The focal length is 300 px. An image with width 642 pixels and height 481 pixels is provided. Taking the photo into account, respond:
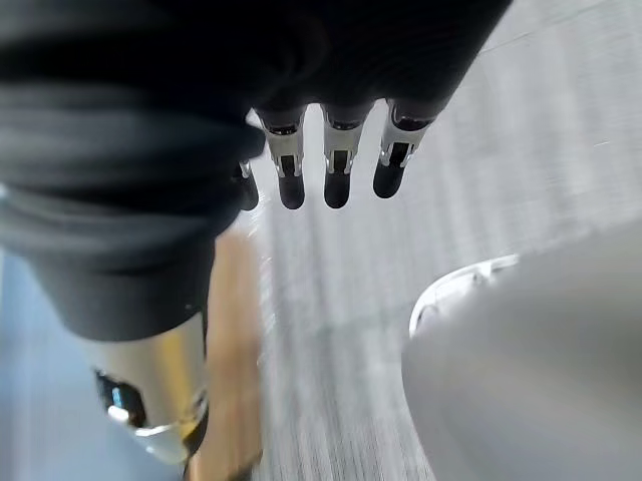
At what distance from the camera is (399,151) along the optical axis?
0.462 ft

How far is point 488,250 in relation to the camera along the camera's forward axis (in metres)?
0.513

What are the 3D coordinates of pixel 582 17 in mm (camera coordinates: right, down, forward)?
(439, -381, 474)

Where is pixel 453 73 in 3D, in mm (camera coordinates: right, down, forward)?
(36, -45, 77)

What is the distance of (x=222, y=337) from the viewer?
0.556 meters

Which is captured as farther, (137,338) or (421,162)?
(421,162)

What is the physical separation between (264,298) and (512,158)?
539 mm

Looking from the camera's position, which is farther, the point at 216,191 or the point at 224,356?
the point at 224,356

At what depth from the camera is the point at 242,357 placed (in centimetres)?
58.5

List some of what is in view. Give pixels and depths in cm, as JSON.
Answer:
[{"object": "floor", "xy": [480, 120], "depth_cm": 54.0}]

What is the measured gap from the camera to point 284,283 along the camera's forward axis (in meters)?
0.709

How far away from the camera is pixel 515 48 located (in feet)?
1.712

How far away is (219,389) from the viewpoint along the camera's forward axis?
0.530 metres

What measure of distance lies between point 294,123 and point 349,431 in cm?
62.8

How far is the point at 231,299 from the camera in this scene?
589mm

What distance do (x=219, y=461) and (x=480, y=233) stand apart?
1.928ft

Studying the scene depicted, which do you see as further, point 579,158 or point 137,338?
point 579,158

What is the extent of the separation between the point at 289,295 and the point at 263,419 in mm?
257
